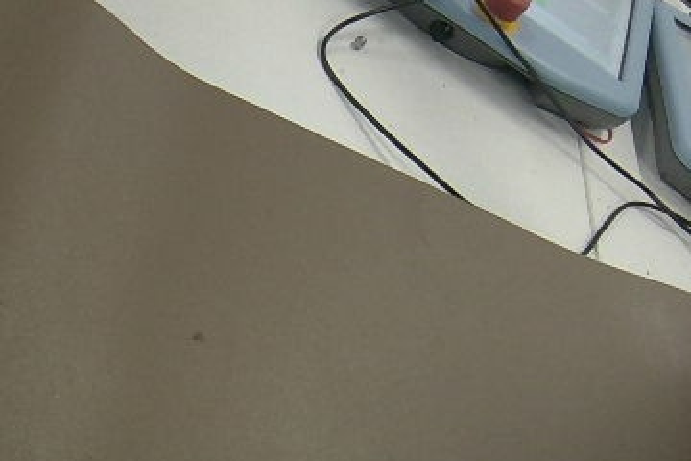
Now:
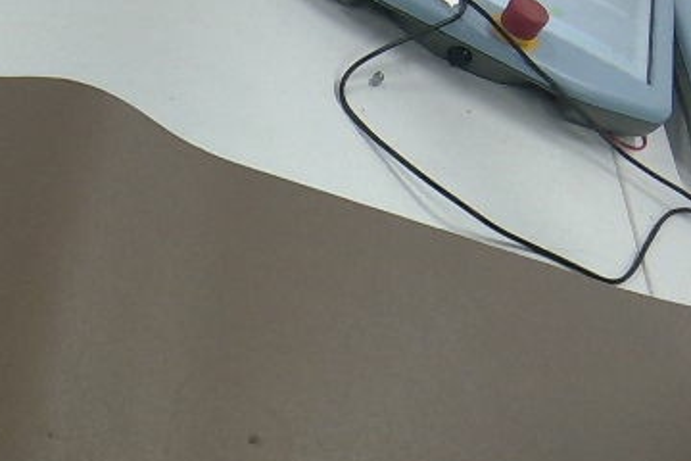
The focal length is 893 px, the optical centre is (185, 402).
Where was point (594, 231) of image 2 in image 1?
[552, 212]
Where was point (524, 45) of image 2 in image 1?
[505, 26]
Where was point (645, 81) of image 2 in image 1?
[617, 77]
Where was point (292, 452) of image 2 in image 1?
[233, 351]
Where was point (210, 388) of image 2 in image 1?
[160, 284]
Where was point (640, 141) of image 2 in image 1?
[606, 134]
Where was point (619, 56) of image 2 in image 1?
[594, 50]
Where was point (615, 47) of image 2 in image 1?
[591, 40]
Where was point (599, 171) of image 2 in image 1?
[564, 158]
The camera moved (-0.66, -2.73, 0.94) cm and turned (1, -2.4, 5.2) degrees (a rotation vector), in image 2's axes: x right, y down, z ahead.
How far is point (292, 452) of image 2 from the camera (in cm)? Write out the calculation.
Same point in image 1: (233, 351)
Lens distortion: small
Without the rotation = (233, 351) rotated by (-1, 2.4, -5.2) degrees = (266, 361)
Shift in y = 361 − 452 = -91 px
Pixels from centre = 361 − 402 = -41 px
Depth = (focal length × move down − pixels from centre × move ahead) / shift = (893 × (-2.73) − (-41) × 0.94) / (-91) = (-2437.89 − (-38.54)) / (-91) = -2399.35 / (-91) = 26.4 cm
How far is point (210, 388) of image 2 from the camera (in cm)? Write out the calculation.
Same point in image 1: (160, 284)
Lens distortion: small
Without the rotation = (160, 284) rotated by (-1, 2.4, -5.2) degrees = (188, 301)
Shift in y = 301 − 388 = -87 px
Pixels from centre = 301 − 402 = -101 px
Depth = (focal length × move down − pixels from centre × move ahead) / shift = (893 × (-2.73) − (-101) × 0.94) / (-87) = (-2437.89 − (-94.94)) / (-87) = -2342.95 / (-87) = 26.9 cm
